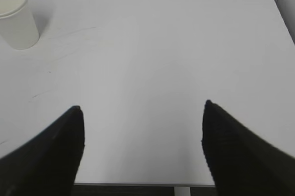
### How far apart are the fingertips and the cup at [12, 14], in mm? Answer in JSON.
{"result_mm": 316}

